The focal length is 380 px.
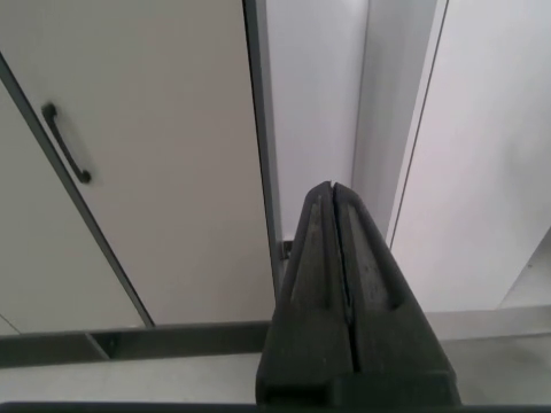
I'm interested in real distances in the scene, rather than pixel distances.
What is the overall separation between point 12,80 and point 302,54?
1.322 ft

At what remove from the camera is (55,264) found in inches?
22.45

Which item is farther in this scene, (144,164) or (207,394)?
(207,394)

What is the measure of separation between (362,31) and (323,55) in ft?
0.234

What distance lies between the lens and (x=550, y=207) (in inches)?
20.07

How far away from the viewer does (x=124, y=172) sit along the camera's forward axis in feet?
1.469

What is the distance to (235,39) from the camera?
33.9cm

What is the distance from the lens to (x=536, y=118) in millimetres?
389

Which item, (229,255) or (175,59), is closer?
(175,59)

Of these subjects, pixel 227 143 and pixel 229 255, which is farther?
pixel 229 255

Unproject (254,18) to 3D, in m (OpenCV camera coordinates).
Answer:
(-0.018, -0.162, 0.327)

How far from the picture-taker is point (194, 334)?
0.814 meters

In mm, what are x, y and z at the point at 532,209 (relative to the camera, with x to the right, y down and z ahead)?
(370, 4, 513)

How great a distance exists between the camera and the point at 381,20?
1.660 ft

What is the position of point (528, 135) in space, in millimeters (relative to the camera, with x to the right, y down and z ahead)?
(291, -81, 410)

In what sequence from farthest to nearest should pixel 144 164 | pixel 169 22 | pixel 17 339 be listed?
pixel 17 339 > pixel 144 164 > pixel 169 22

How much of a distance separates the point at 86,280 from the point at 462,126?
0.577 meters

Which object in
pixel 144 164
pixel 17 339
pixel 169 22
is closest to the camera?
pixel 169 22

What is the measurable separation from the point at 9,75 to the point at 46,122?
4.8cm

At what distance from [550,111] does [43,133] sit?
53.7 centimetres

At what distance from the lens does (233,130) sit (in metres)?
0.409

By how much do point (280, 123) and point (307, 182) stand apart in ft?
0.529

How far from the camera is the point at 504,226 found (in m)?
0.539
